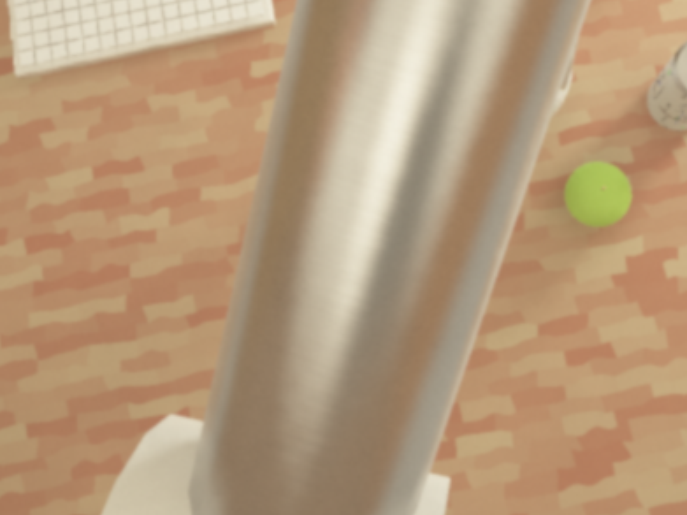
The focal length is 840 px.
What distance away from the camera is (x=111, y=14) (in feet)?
3.151

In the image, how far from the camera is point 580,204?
83.0cm

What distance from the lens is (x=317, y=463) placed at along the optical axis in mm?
258

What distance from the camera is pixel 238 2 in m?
0.940

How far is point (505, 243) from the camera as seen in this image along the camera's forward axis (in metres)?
0.252

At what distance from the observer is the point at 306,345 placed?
24.3cm

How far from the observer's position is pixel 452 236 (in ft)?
0.740

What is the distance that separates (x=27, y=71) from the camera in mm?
971
